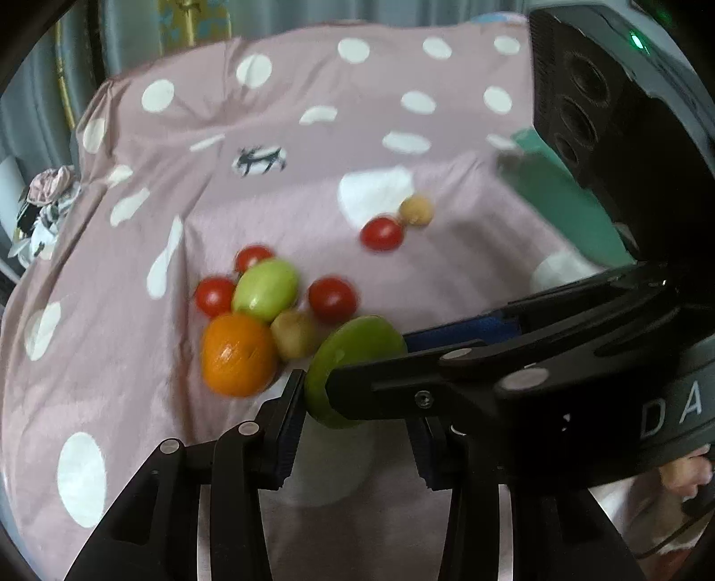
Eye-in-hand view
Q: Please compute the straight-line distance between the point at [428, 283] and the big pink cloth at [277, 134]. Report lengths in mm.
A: Just about 343 millimetres.
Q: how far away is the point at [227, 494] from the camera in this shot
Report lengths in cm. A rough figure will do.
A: About 5 centimetres.
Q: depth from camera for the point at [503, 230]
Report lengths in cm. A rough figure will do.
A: Close to 20 centimetres.
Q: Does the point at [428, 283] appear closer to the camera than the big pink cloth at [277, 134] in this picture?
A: Yes
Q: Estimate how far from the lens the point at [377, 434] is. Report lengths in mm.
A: It's 126 millimetres away.
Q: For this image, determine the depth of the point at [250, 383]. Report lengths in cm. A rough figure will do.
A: It's about 12 centimetres away.
